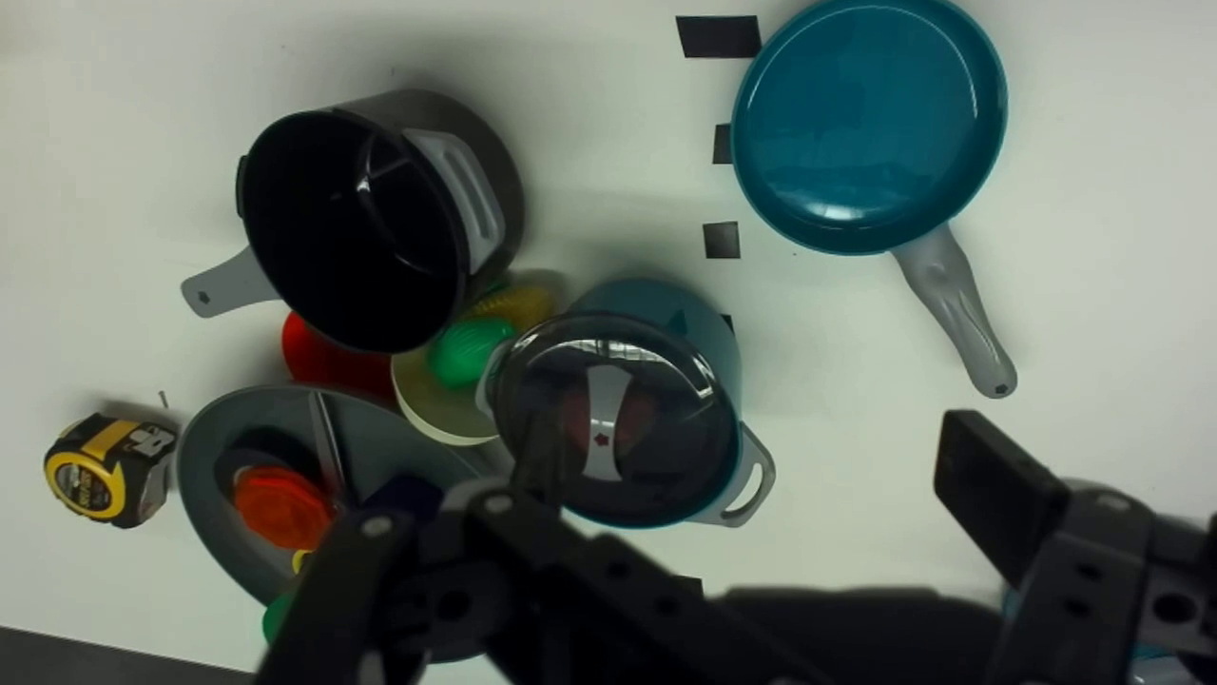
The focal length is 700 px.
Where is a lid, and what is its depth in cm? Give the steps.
Position in the image: (606, 396)
Opposite edges: (528, 332), (710, 501)
Size in pixels = sqrt((710 - 528)^2 + (501 - 332)^2) = 248 px
Real size ≈ 12.0 cm
Distance = focal length * real size / size in pixels = 700 * 12.0 / 248 = 33.9 cm
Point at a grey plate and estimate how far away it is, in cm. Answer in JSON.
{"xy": [386, 448], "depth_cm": 45.4}
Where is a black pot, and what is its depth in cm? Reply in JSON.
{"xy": [377, 177], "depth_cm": 37.7}
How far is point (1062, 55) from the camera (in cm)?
30.1
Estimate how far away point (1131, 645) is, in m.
0.08
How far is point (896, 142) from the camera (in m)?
0.32
